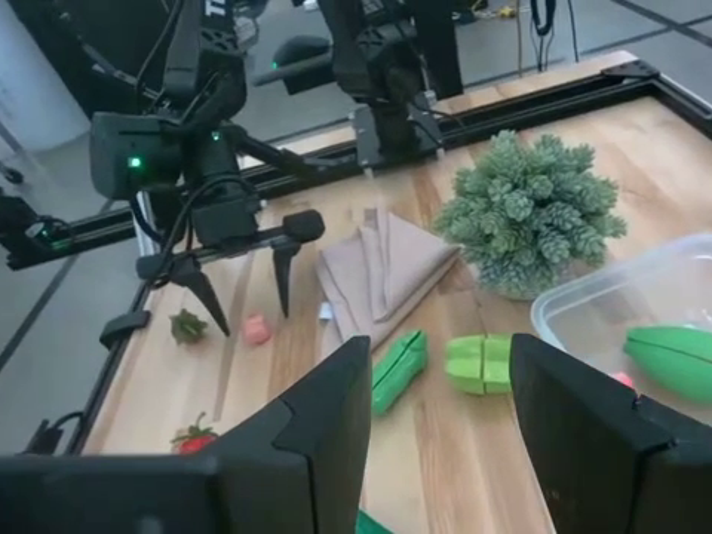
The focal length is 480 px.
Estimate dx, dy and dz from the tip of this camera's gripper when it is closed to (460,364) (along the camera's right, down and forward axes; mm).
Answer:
(63, 57, 266)

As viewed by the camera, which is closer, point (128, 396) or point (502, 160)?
point (502, 160)

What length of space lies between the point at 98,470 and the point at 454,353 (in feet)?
1.183

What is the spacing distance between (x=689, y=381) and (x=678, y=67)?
2781 mm

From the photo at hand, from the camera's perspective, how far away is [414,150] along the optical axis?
68.5cm

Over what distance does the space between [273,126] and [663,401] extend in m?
3.090

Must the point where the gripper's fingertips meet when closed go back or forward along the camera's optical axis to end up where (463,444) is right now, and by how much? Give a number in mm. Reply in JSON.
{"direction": "forward", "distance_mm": 253}

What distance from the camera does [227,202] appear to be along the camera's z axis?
18.37 inches

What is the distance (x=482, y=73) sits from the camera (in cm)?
295.8

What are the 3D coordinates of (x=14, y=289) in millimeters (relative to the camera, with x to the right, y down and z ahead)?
(-1748, 119, 2607)

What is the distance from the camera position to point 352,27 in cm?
57.8

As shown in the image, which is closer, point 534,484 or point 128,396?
point 534,484

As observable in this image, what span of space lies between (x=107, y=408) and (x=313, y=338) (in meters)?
0.223

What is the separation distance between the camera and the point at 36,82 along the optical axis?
3711 millimetres

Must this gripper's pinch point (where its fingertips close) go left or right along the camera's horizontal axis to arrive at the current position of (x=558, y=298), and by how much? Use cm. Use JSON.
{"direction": "right", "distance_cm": 13.3}

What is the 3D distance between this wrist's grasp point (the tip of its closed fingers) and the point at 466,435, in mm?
288

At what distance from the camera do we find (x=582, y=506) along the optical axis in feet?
0.232

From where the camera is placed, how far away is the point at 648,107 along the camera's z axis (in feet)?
2.057

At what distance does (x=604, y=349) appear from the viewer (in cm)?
38.0

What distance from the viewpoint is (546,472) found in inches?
3.28

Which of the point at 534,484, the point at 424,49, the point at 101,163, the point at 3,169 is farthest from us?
the point at 3,169

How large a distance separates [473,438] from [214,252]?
304 millimetres

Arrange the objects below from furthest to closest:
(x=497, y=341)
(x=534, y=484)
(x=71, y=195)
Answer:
(x=71, y=195) > (x=497, y=341) > (x=534, y=484)

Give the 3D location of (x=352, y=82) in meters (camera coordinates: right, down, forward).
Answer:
(-0.003, -0.240, 0.627)

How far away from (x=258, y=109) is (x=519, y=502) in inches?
139.27

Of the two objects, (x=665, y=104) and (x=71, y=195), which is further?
(x=71, y=195)

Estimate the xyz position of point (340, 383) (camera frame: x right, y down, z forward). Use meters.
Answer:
(-0.002, 0.019, 0.080)
